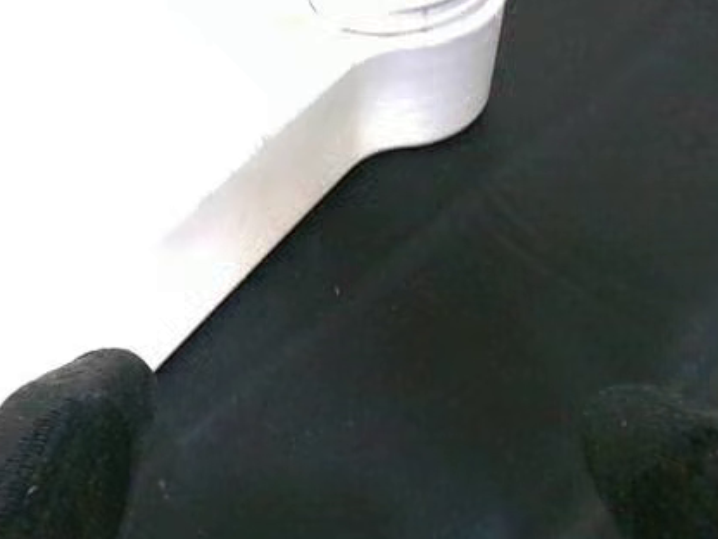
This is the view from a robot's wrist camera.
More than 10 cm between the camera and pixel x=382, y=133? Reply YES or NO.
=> YES
